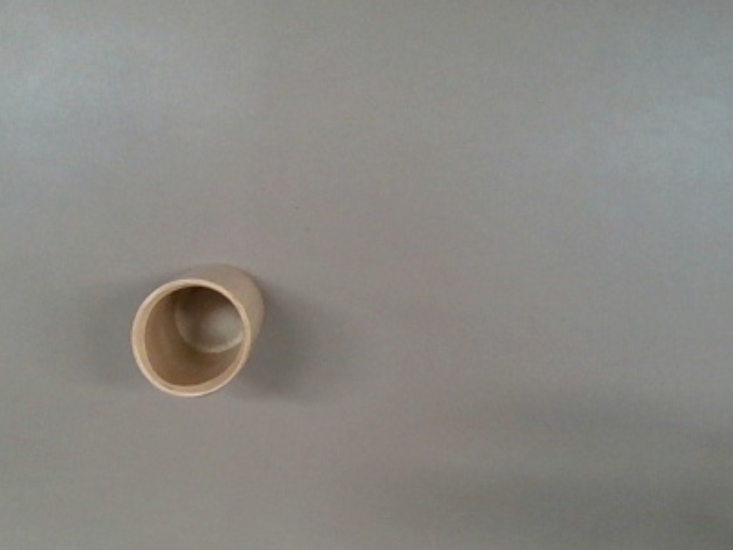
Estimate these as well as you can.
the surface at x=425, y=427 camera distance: 61 centimeters.
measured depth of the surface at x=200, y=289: 57 centimeters.
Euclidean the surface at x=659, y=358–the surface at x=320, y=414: 29 centimeters.
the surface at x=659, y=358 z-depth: 62 centimeters.
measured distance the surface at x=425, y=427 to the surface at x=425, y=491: 6 centimeters.
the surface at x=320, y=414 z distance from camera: 60 centimeters.
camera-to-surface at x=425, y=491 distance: 62 centimeters.
